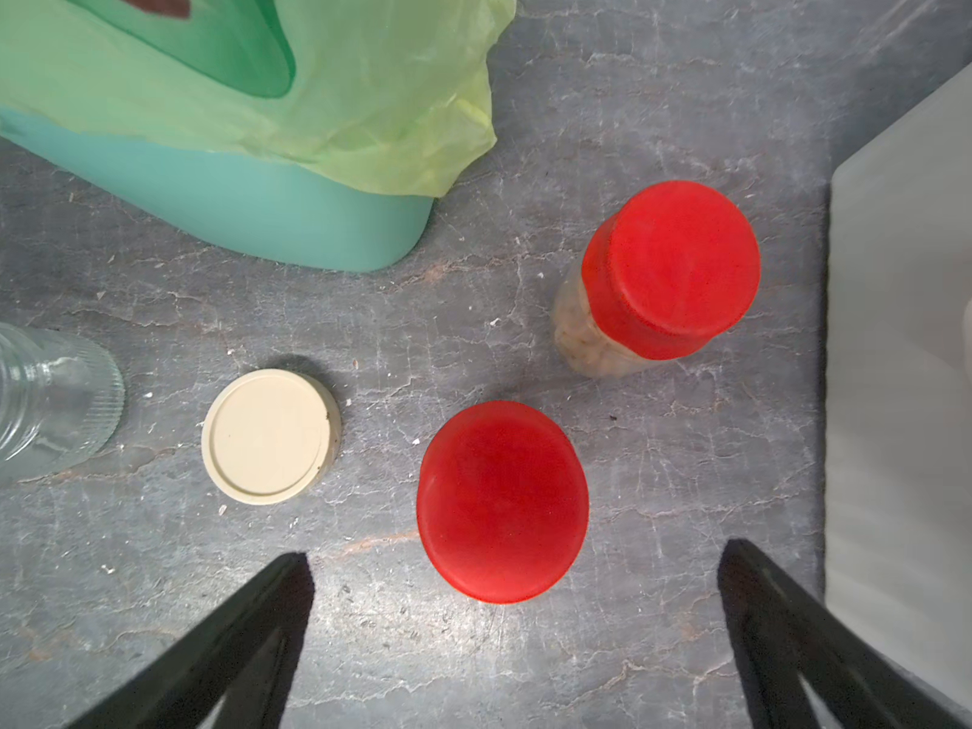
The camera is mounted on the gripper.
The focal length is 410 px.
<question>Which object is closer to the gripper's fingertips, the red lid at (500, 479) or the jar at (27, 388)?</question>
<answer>the red lid</answer>
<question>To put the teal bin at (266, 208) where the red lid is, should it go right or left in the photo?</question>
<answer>right</answer>
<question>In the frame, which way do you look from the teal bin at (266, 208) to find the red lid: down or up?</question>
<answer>down</answer>
